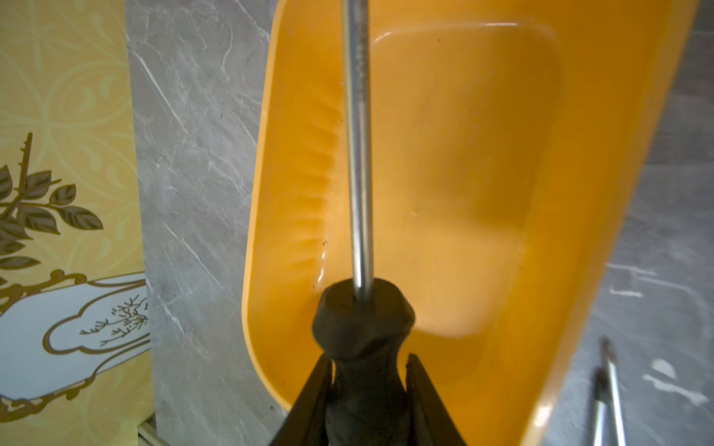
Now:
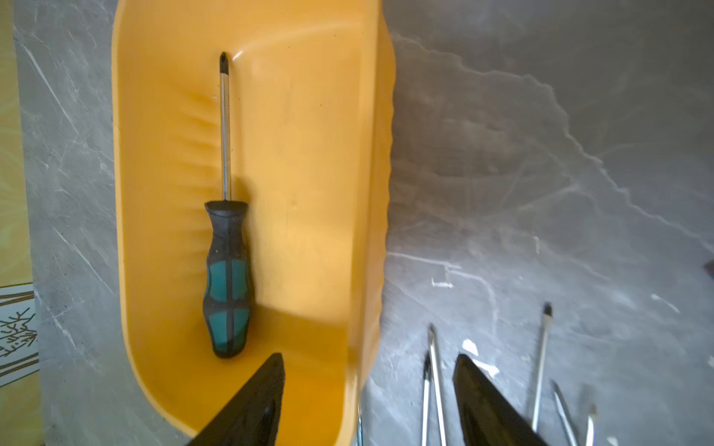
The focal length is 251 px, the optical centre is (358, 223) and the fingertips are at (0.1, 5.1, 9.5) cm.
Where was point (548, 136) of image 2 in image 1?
out of view
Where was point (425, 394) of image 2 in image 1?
[598, 416]
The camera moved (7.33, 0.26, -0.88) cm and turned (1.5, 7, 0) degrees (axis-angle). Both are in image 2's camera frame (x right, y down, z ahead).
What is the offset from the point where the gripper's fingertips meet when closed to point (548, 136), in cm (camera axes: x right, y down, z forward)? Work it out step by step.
In image 1: out of view, so can't triangulate
Estimated depth ≈ 13.5 cm
Right of the camera ≈ 10.2 cm
Down from the camera ≈ -4.4 cm
From the fingertips = (right, down, depth) - fingertips = (10.2, -4.4, 13.5) - (0.1, 5.1, 9.5) = (10.1, -9.5, 4.0) cm
Between the fingers? no
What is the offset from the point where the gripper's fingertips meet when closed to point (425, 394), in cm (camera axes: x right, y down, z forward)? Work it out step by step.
In image 1: (598, 416)
Lens distortion: small
Without the rotation = (598, 416) rotated by (-1.5, -7, 0) degrees = (549, 407)
Disparity in x = 549 - 425 = 124 px
Pixels from centre = 549 - 358 = 191 px
Depth = (focal length × move right - pixels from centre × move ahead) / disparity = (251 × 7.33 - 191 × (-0.88)) / 124 = (1839.83 - (-168.08)) / 124 = 2007.91 / 124 = 16.2 cm
Right of the camera ≈ 4.3 cm
Down from the camera ≈ 10.3 cm
From the fingertips = (right, down, depth) - fingertips = (4.3, 10.3, 16.2) - (0.1, 5.1, 9.5) = (4.2, 5.2, 6.7) cm
Between the fingers? no
